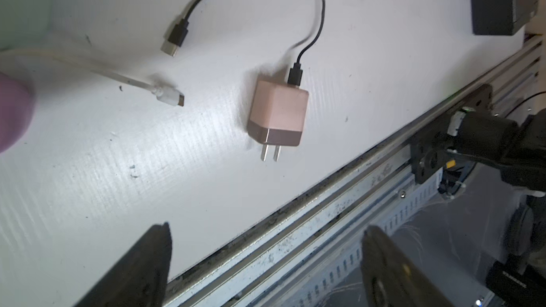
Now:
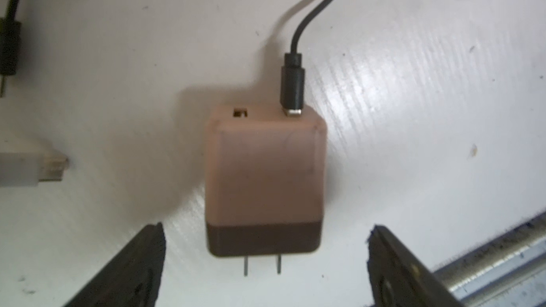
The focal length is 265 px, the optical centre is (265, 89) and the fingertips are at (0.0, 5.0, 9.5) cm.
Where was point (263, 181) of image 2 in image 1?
[286, 111]
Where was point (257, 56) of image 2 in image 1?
[279, 62]
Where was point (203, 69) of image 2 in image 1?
[257, 63]
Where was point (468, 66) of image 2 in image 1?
[347, 82]
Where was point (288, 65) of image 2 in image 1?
[295, 67]
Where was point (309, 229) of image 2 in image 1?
[299, 133]
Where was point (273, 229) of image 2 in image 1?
[287, 132]
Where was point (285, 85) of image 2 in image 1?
[292, 75]
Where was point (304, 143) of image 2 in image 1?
[303, 98]
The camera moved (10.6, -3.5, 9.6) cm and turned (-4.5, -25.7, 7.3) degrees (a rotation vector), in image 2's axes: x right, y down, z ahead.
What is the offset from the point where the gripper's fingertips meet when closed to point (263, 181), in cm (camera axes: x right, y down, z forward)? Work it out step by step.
Same point in image 1: (286, 111)
Lens distortion: small
With the camera's turn undone = (286, 111) rotated by (4.5, 25.7, -7.3) degrees = (421, 80)
Parallax in x = 421 - 263 = 158 px
Pixels from centre = 421 - 265 = 156 px
Depth = (focal length · move right - pixels from centre · move ahead) / parallax = (265 · 10.6 - 156 · 9.6) / 158 = (2809 - 1497.6) / 158 = 1311.4 / 158 = 8.3 cm
Right of the camera ≈ -0.1 cm
Down from the camera ≈ 2.7 cm
Offset = (right, down, depth) - fingertips = (-0.1, 2.7, 8.3) - (0.0, 5.0, 9.5) = (-0.1, -2.3, -1.2) cm
Between the fingers? no
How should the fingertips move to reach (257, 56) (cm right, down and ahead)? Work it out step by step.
Same point in image 1: (279, 62)
Lens distortion: small
With the camera's turn undone = (279, 62) rotated by (4.5, 25.7, -7.3) degrees = (405, 25)
Parallax in x = 405 - 257 = 148 px
Pixels from centre = 405 - 265 = 140 px
Depth = (focal length · move right - pixels from centre · move ahead) / parallax = (265 · 10.6 - 140 · 9.6) / 148 = (2809 - 1344) / 148 = 1465 / 148 = 9.9 cm
Right of the camera = (x - centre x) · depth / focal length = (257 - 265) · 9.9 / 265 = -0.3 cm
Down from the camera = (y - centre y) · depth / focal length = (56 - 89) · 9.9 / 265 = -1.2 cm
Offset = (right, down, depth) - fingertips = (-0.3, -1.2, 9.9) - (0.0, 5.0, 9.5) = (-0.3, -6.2, 0.4) cm
Between the fingers? no
